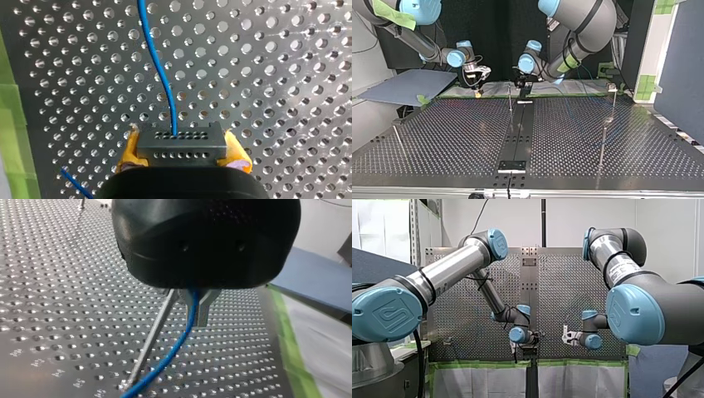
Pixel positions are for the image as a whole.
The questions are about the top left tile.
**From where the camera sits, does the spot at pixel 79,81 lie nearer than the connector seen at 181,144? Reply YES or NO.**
NO

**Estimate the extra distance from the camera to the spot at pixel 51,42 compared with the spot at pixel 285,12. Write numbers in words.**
Four centimetres

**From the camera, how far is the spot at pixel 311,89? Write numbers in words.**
Twenty-two centimetres

